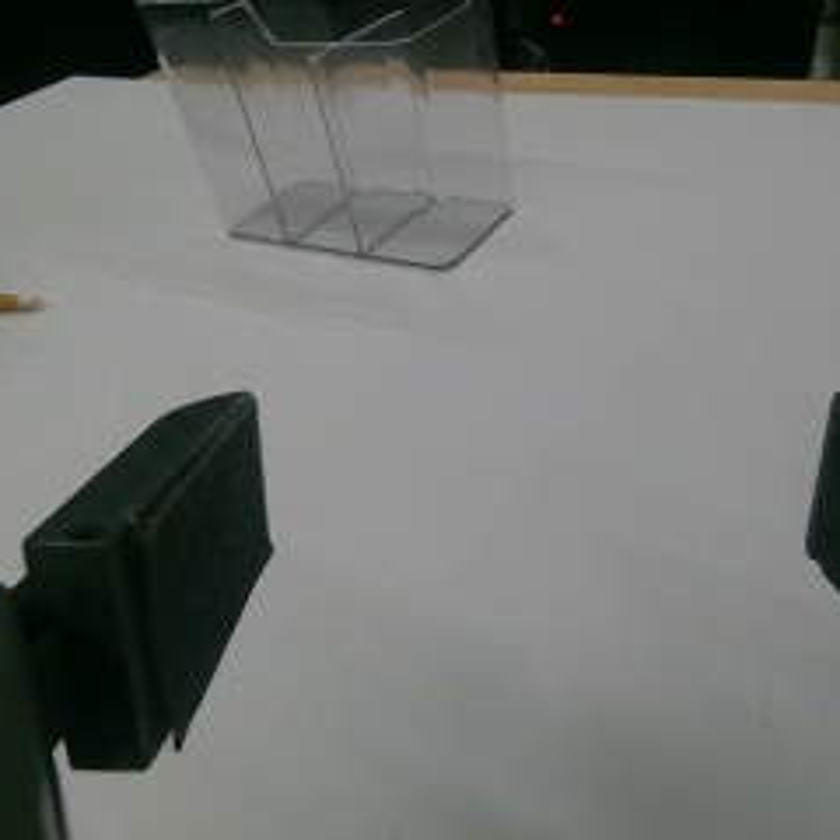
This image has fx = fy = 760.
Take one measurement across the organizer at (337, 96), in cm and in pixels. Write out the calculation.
Physical span ≈ 13.2 cm
Edge pixels: (190, 134), (502, 134)
Span in the image = 502 − 190 = 312 px
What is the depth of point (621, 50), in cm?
174.7
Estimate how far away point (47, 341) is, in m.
0.304
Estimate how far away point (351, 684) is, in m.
0.168
